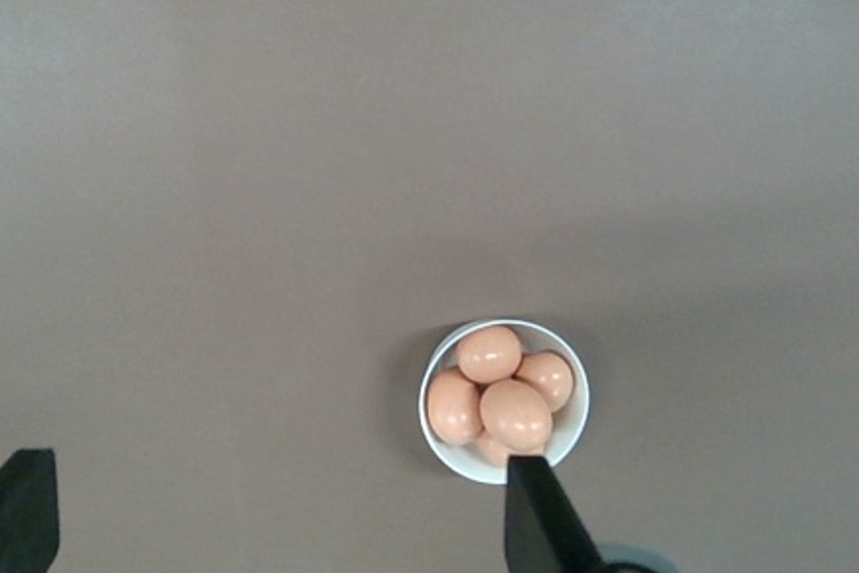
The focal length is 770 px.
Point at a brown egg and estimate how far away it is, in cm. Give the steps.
Location: (488, 356)
Opposite edges: (461, 365), (520, 342)
Apparent size = √((520 - 461)² + (365 - 342)²) = 63 px
Actual size ≈ 4.5 cm
Distance from the camera = focal length · actual size / apparent size = 770 · 4.5 / 63 = 55.0 cm
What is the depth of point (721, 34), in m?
0.55
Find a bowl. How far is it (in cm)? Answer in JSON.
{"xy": [463, 461], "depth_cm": 53.8}
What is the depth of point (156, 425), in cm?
56.8
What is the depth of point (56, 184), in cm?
54.8
